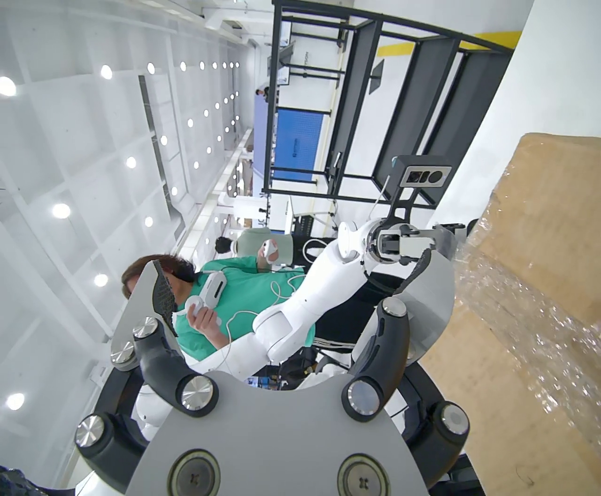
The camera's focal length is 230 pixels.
Say which is more distant from the camera: the spot at [150, 315] or the spot at [299, 477]. -> The spot at [150, 315].
please estimate depth for the spot at [228, 306] -> 821 millimeters.
Give the depth of the spot at [477, 55] relative to the camera. -> 973 millimeters.
How far away does the spot at [297, 468] sit from the point where this was shot? -> 48 millimeters.
